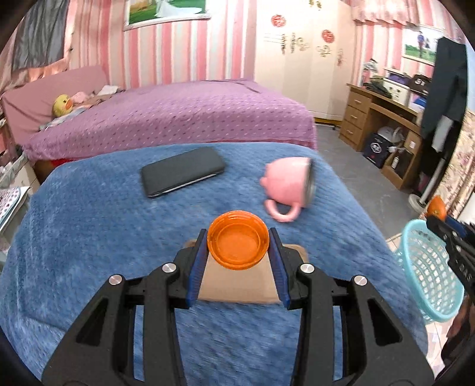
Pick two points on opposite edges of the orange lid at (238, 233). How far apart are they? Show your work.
Real span ≈ 3.9 cm
Endpoints: (238, 210), (238, 270)
Apparent span = 270 - 210 = 60 px
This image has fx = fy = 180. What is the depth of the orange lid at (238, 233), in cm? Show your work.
Depth = focal length * real span / apparent span = 180 * 3.9 / 60 = 11.7 cm
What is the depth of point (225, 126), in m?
0.90
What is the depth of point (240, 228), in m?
0.12
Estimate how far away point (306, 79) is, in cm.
201.0
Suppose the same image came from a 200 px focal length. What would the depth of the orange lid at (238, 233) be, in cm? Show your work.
Depth = focal length * real span / apparent span = 200 * 3.9 / 60 = 13.0 cm
